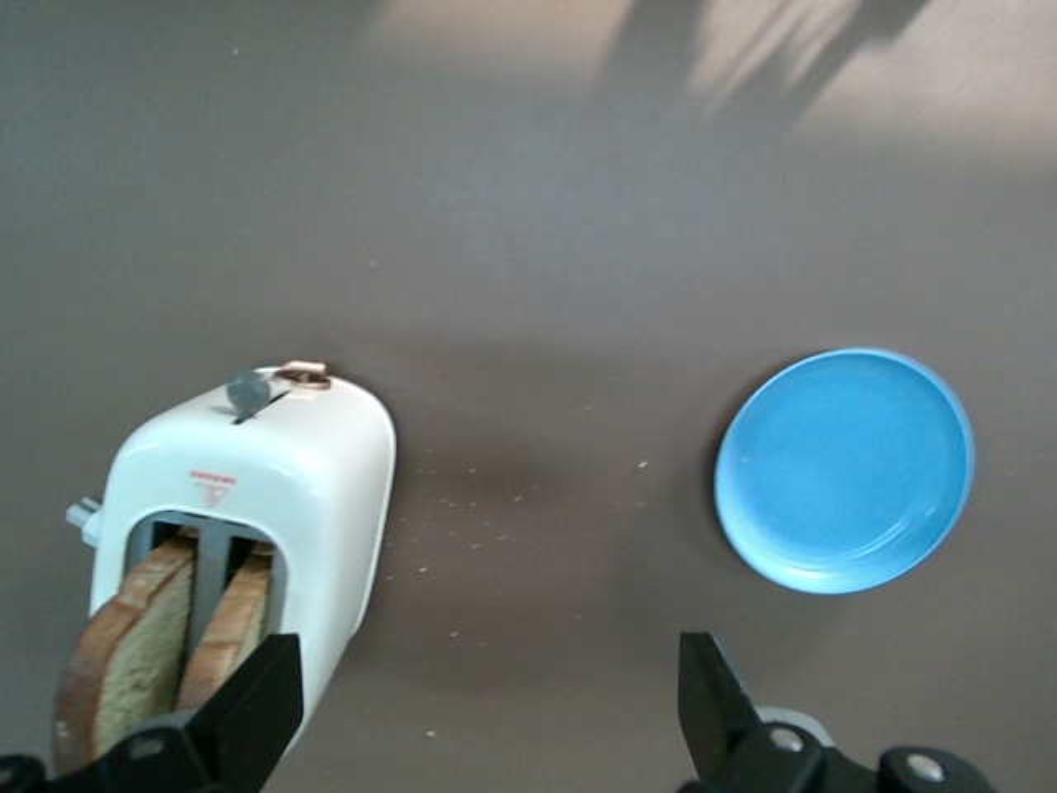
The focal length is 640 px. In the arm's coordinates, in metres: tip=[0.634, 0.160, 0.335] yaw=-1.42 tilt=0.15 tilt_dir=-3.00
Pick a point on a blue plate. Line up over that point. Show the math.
Blue plate: at (846, 461)
Spot straight below the gripper: (520, 379)
Offset right in the picture: about 0.258 m
Offset up in the picture: about -0.071 m
Picture right, in the arm's axes = (cos(yaw), sin(yaw)) = (cos(-1.42), sin(-1.42)) = (0.150, -0.989)
Picture up, in the arm's axes = (-sin(yaw), cos(yaw)) = (0.989, 0.150)
Move = offset right * picture right + offset up * picture up = 0.258 * (0.150, -0.989) + (-0.071) * (0.989, 0.150) = (-0.032, -0.266) m
New position = tip + move = (0.634, 0.160) + (-0.032, -0.266) = (0.602, -0.106) m
Distance to move = sqrt((-0.032)^2 + (-0.266)^2) = 0.268 m
Lined up already (within 0.02 m)? 0.268 >= 0.02, so no
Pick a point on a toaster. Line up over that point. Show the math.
Toaster: at (276, 458)
Spot straight below the gripper: (520, 379)
Offset right in the picture: about -0.126 m
Offset up in the picture: about -0.007 m
Picture right, in the arm's axes = (cos(yaw), sin(yaw)) = (cos(-1.42), sin(-1.42)) = (0.150, -0.989)
Picture up, in the arm's axes = (-sin(yaw), cos(yaw)) = (0.989, 0.150)
Move = offset right * picture right + offset up * picture up = -0.126 * (0.150, -0.989) + (-0.007) * (0.989, 0.150) = (-0.026, 0.124) m
New position = tip + move = (0.634, 0.160) + (-0.026, 0.124) = (0.608, 0.284) m
Distance to move = sqrt((-0.026)^2 + 0.124^2) = 0.127 m
Lined up already (within 0.02 m)? 0.127 >= 0.02, so no
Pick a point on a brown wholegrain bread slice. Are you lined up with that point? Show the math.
Brown wholegrain bread slice: at (123, 673)
Spot straight below the gripper: (520, 379)
Offset right in the picture: about -0.190 m
Offset up in the picture: about -0.096 m
Picture right, in the arm's axes = (cos(yaw), sin(yaw)) = (cos(-1.42), sin(-1.42)) = (0.150, -0.989)
Picture up, in the arm's axes = (-sin(yaw), cos(yaw)) = (0.989, 0.150)
Move = offset right * picture right + offset up * picture up = -0.190 * (0.150, -0.989) + (-0.096) * (0.989, 0.150) = (-0.123, 0.174) m
New position = tip + move = (0.634, 0.160) + (-0.123, 0.174) = (0.511, 0.334) m
Distance to move = sqrt((-0.123)^2 + 0.174^2) = 0.213 m
Lined up (within 0.02 m)? 0.213 >= 0.02, so no
